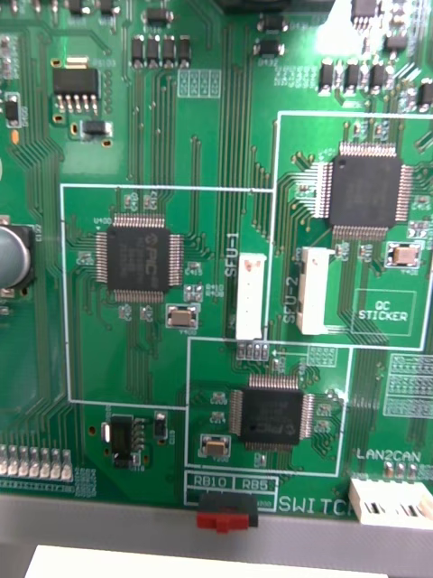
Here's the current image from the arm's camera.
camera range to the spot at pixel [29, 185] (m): 0.056
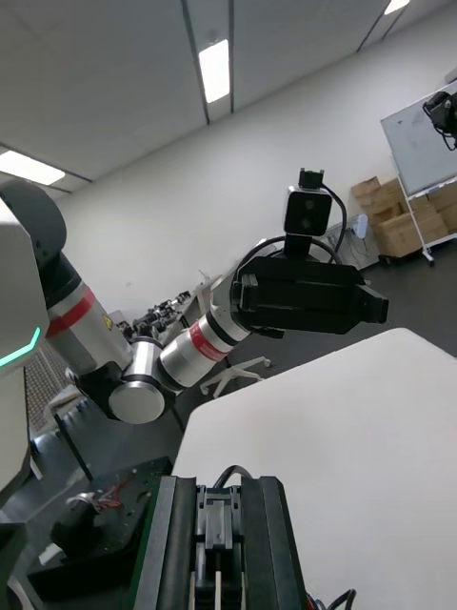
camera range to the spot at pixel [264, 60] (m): 3.953
